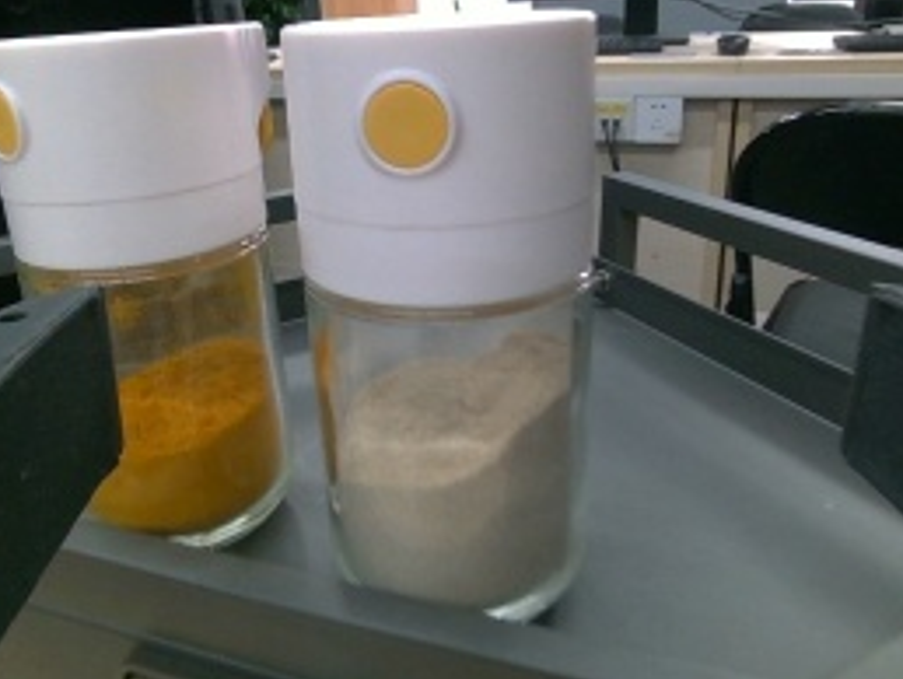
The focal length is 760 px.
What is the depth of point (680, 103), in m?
1.433
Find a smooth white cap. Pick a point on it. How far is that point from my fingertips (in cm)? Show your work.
Where the fingertips would meet: pixel (472, 307), depth: about 11.2 cm
Smooth white cap: pixel (117, 113), depth: about 16.9 cm
Forward = object depth - fingertip depth = 16.9 - 11.2 = 5.7 cm
Right of the fingertips: about -7.4 cm
Down from the fingertips: about -4.0 cm
Total distance = sqrt(forward^2 + right^2 + down^2) = sqrt(5.7^2 + (-7.4)^2 + (-4.0)^2) = 10.2 cm
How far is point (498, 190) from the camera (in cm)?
14.3
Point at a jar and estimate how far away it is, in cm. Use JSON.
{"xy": [442, 103], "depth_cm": 13.6}
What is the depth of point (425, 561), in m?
0.170
